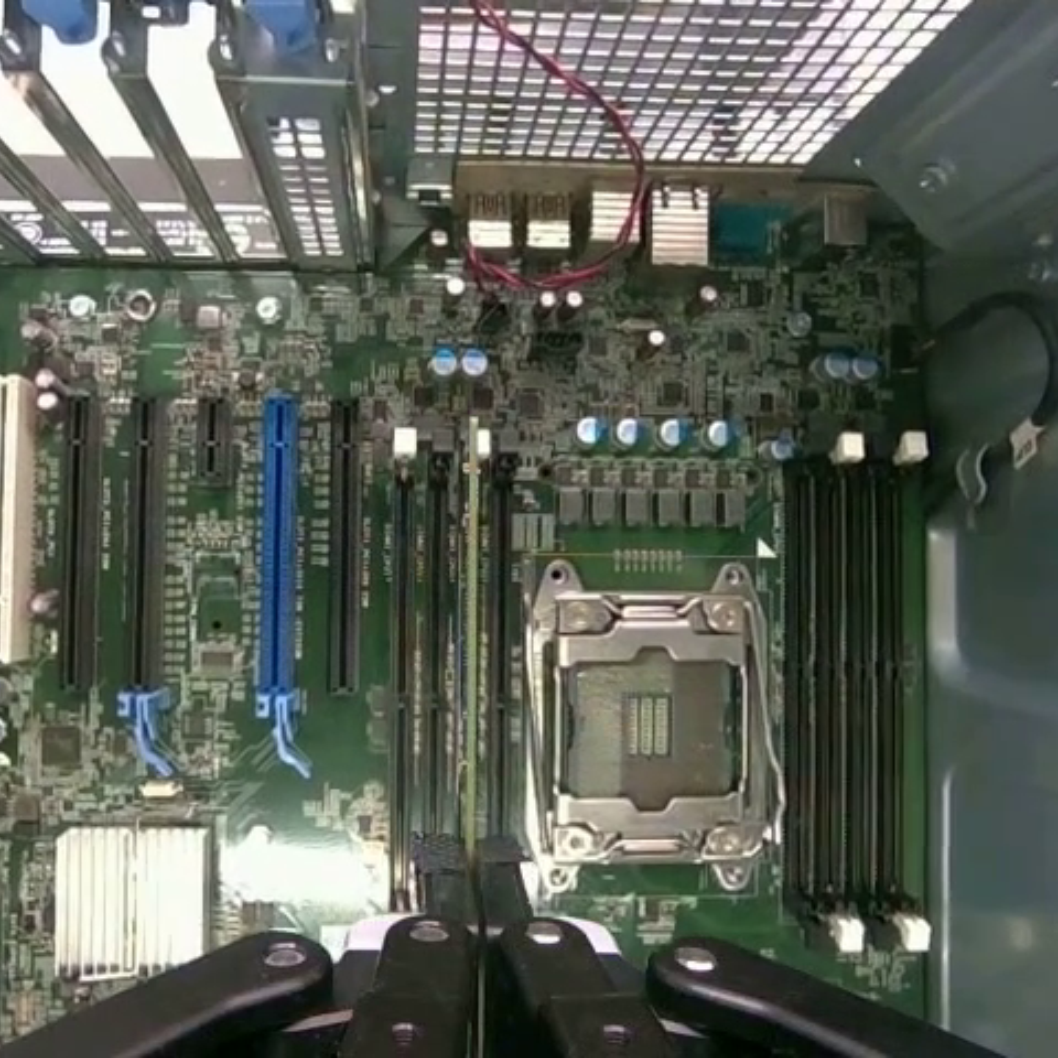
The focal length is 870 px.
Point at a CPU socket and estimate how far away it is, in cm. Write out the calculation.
Position in the image: (655, 765)
Endpoints: (654, 591), (654, 862)
Apparent span = 862 - 591 = 271 px
Actual span ~ 8.5 cm
Depth = focal length * actual span / apparent span = 870 * 8.5 / 271 = 27.3 cm
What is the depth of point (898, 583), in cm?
27.6
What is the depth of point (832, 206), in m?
0.26
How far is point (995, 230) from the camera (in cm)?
22.0
